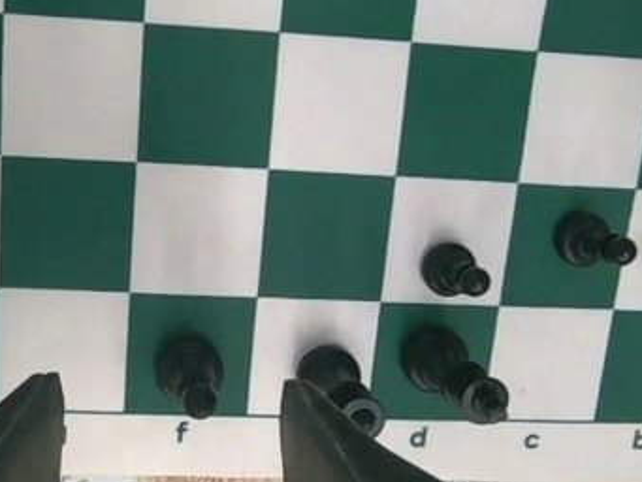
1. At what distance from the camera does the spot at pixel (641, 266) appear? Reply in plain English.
I'd estimate 265mm.
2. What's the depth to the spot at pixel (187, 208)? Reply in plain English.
It's 227mm away.
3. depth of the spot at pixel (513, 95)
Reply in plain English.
Around 245mm.
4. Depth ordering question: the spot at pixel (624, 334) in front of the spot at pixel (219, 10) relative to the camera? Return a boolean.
false
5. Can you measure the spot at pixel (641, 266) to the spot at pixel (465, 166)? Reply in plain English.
approx 66mm
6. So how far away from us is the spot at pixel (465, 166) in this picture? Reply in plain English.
About 245mm from the camera.
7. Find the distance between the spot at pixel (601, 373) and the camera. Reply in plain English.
Maybe 268mm.
